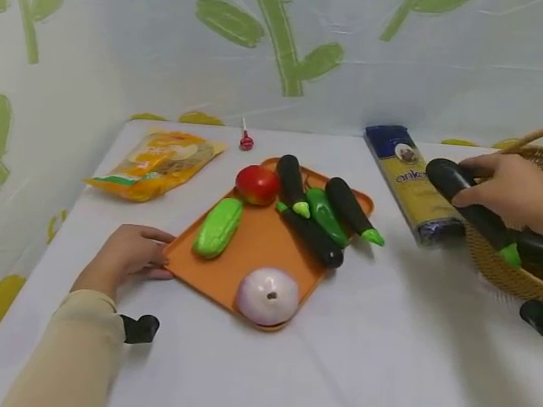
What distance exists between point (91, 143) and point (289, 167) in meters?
0.379

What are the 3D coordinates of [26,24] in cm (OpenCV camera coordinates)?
(-34.2, -27.7, 63.2)

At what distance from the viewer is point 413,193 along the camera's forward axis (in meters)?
0.768

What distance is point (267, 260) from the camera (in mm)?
697

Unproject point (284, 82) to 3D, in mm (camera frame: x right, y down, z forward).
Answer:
(23, -240, 817)

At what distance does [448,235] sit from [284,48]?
423mm

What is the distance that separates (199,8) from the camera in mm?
704

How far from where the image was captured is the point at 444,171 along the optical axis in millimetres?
582

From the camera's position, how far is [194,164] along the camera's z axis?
82.6 cm

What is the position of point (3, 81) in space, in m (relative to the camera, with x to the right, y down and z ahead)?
(-0.365, -0.184, 0.626)

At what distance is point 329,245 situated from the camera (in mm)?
670

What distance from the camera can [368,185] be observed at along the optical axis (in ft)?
2.655

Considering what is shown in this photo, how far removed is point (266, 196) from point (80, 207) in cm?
30.3

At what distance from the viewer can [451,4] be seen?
67.5cm

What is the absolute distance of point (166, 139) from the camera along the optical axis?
2.801 feet
